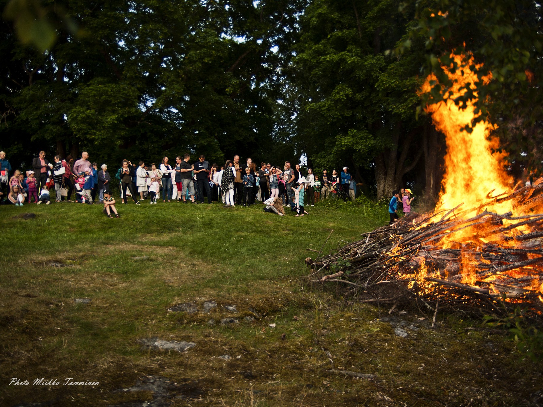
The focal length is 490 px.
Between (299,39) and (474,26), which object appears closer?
(474,26)

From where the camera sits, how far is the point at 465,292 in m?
8.13

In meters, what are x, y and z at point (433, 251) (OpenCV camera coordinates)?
(2.99, 0.88, 8.99)

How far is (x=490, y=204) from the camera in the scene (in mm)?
9056

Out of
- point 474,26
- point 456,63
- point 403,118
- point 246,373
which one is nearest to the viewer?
point 456,63

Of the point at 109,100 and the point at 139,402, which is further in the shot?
the point at 109,100

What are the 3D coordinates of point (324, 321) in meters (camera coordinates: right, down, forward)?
(0.87, 1.92, 8.03)

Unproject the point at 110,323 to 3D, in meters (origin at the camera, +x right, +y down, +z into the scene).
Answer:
(-2.46, 1.83, 7.61)

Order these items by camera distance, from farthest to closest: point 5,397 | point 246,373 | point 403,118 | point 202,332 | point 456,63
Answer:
point 403,118 → point 202,332 → point 246,373 → point 5,397 → point 456,63

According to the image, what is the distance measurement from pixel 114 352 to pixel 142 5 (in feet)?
83.5

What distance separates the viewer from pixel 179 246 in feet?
44.7

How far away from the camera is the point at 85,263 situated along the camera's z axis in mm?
11267

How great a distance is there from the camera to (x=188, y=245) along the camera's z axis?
13779 mm

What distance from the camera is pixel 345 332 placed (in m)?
7.48

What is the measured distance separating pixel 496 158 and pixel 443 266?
2.48 m

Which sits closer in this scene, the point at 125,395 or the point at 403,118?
the point at 125,395

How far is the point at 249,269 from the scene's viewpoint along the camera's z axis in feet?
37.3

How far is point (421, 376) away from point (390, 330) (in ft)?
5.49

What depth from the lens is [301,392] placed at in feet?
18.2

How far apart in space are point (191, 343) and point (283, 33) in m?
30.1

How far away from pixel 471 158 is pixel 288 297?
4.54 meters

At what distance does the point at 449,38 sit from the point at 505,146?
2.74m

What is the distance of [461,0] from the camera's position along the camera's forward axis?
12.8 ft
